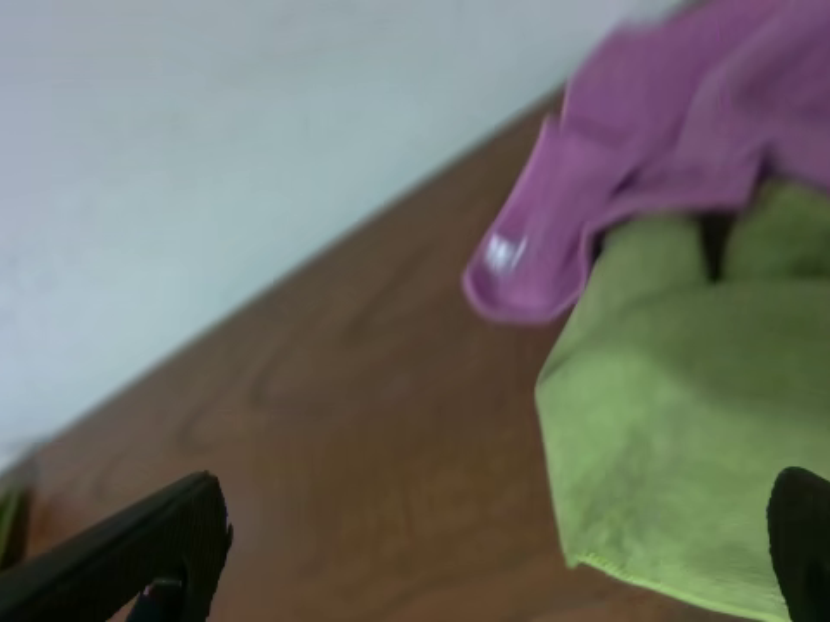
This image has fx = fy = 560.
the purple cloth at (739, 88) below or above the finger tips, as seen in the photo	Above
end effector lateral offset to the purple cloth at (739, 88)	12 cm right
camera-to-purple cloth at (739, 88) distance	28 cm
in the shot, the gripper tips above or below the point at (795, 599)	Above
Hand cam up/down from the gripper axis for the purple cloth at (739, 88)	Up
